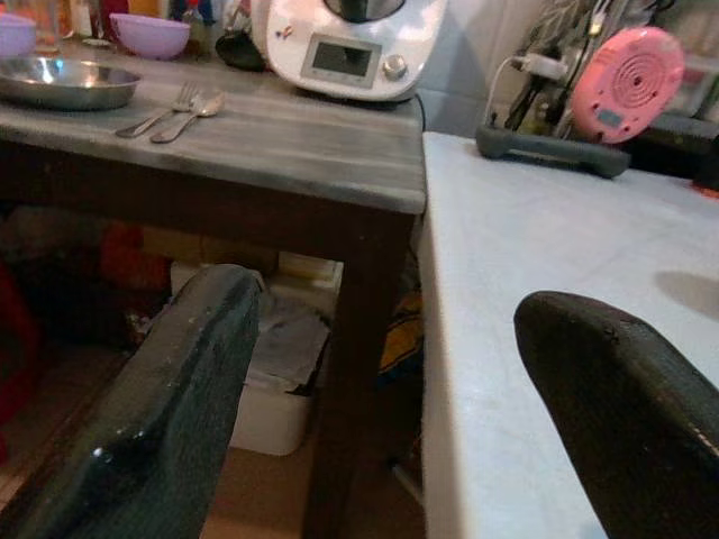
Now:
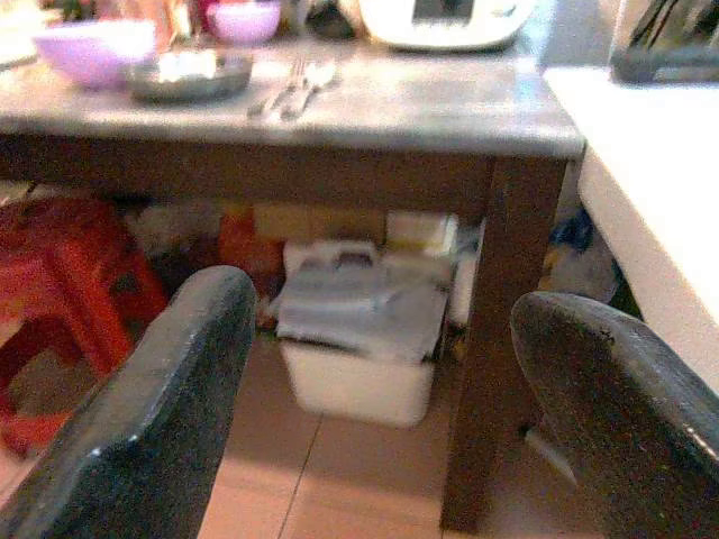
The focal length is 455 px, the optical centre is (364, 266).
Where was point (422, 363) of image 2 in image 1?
[296, 393]
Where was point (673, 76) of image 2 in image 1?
[523, 158]
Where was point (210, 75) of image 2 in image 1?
[88, 86]
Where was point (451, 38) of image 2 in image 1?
[347, 89]
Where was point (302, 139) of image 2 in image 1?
[169, 164]
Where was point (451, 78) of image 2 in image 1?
[335, 126]
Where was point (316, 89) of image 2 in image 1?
[200, 117]
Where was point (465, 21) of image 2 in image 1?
[361, 76]
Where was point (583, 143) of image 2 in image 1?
[424, 203]
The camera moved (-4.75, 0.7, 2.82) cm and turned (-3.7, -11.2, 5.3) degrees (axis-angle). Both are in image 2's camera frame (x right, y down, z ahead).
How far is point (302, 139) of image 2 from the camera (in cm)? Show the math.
In image 1: (169, 164)
Lens distortion: small
Without the rotation = (169, 164) rotated by (3.7, 11.2, -5.3) degrees = (256, 154)
Disparity in x = 256 − 302 = -46 px
Pixels from centre = 256 − 364 = -108 px
Depth = (focal length × move right − pixels from centre × move ahead) ÷ disparity = (455 × (-4.75) − (-108) × 2.82) ÷ (-46) = (-2161.25 − (-304.56)) ÷ (-46) = -1856.69 ÷ (-46) = 40.4 cm
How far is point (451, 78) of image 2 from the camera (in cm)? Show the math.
In image 1: (335, 126)
Lens distortion: small
Without the rotation = (335, 126) rotated by (3.7, 11.2, -5.3) degrees = (410, 92)
Disparity in x = 410 − 451 = -41 px
Pixels from centre = 410 − 364 = 46 px
Depth = (focal length × move right − pixels from centre × move ahead) ÷ disparity = (455 × (-4.75) − 46 × 2.82) ÷ (-41) = (-2161.25 − 129.72) ÷ (-41) = -2290.97 ÷ (-41) = 55.9 cm
